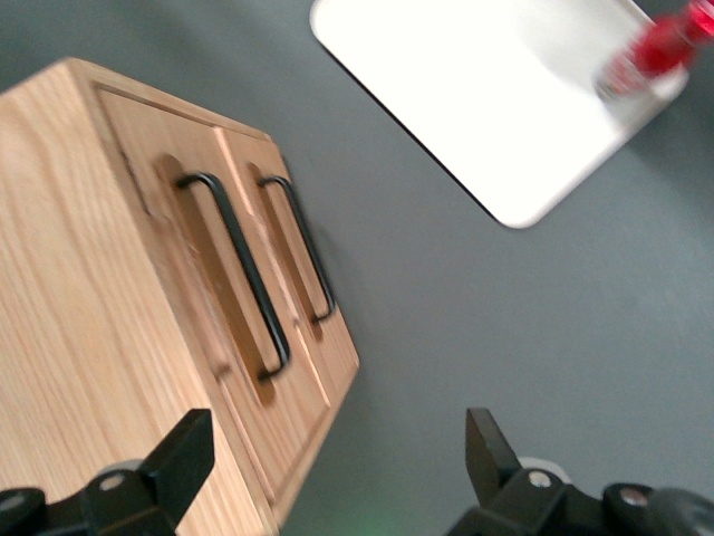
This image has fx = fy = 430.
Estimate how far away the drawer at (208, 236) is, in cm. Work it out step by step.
Real size ≈ 31.0 cm
Endpoints: (155, 107), (301, 458)
Apparent size = √((301 - 155)² + (458 - 107)²) = 380 px
Distance from the camera = focal length × real size / apparent size = 430 × 31.0 / 380 = 35.1 cm
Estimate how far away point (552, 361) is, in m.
0.571
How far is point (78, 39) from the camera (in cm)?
61.1
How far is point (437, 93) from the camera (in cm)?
53.7
